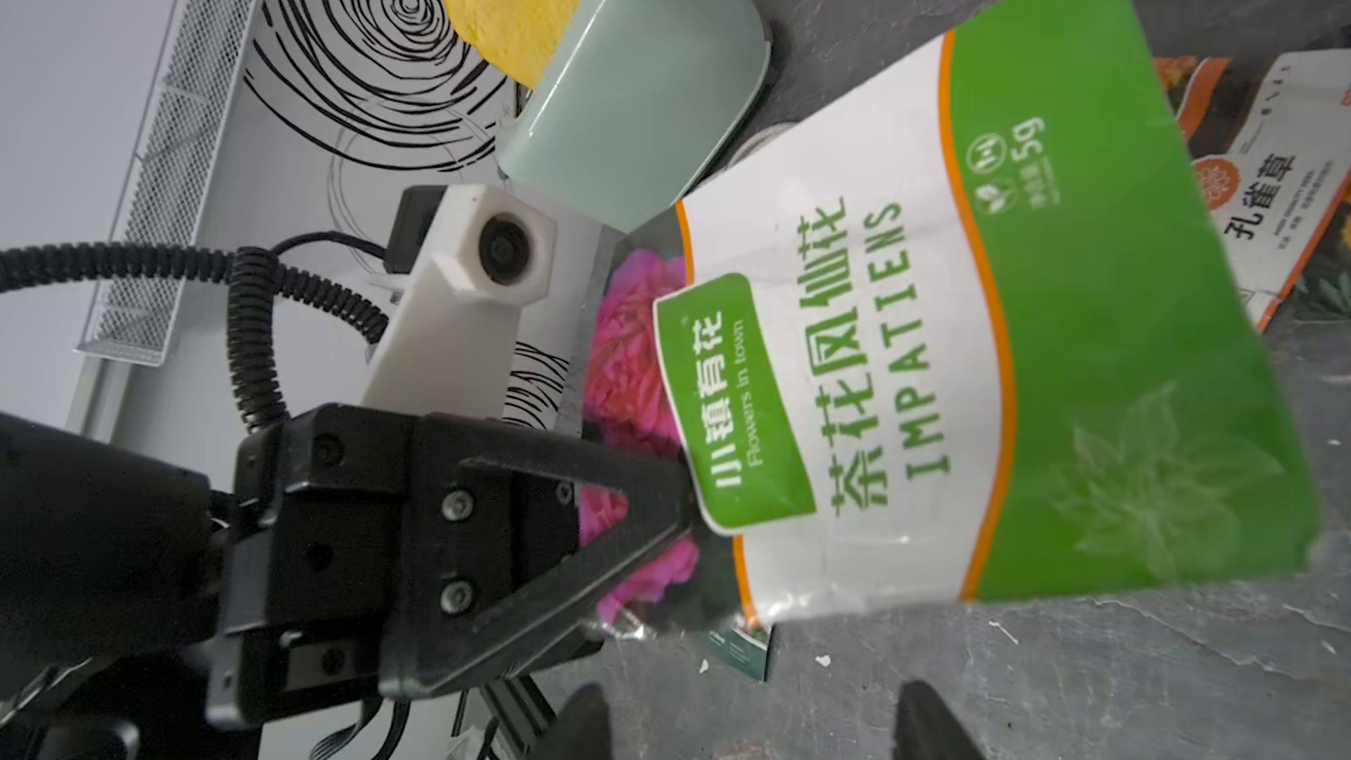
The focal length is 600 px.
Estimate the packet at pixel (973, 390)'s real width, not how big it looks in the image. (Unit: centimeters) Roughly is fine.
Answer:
11
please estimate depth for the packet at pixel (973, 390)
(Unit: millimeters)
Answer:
111
